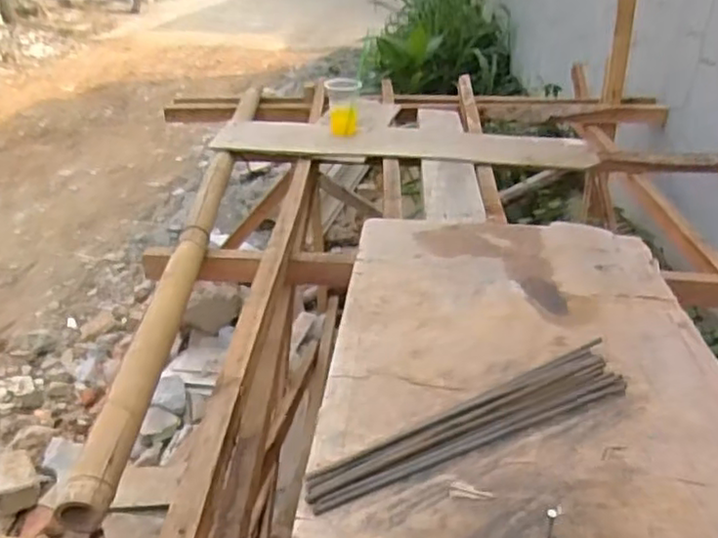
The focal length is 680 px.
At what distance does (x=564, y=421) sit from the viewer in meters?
0.752

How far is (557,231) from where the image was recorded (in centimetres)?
119.3

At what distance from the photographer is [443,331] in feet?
2.986

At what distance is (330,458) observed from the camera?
701mm

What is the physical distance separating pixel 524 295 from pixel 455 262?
0.137 metres

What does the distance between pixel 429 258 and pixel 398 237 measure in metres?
0.128

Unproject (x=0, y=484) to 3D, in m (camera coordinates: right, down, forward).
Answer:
(-0.996, 0.600, 1.875)

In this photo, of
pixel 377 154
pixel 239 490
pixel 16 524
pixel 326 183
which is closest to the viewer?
pixel 239 490

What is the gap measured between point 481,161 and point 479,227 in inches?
16.06

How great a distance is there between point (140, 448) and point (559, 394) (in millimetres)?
1553

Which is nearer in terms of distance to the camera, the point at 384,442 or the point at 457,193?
the point at 384,442

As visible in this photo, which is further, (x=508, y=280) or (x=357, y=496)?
(x=508, y=280)

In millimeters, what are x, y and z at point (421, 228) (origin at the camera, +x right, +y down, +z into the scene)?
(113, -72, 1215)

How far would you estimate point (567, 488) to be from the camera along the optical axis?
0.649 m

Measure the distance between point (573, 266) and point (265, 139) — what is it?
2.938 feet

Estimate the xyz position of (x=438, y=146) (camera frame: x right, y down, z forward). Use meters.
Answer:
(0.198, -0.306, 1.691)

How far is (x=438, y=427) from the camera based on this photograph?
28.62 inches

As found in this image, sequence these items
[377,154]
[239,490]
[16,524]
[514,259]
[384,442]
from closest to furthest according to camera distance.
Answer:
[384,442]
[239,490]
[514,259]
[377,154]
[16,524]

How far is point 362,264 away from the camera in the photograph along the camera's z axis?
1072mm

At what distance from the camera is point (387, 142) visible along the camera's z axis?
1.703 meters

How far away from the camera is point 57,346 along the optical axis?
2656mm

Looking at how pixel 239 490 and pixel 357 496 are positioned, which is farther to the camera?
pixel 239 490

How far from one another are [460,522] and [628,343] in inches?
15.43
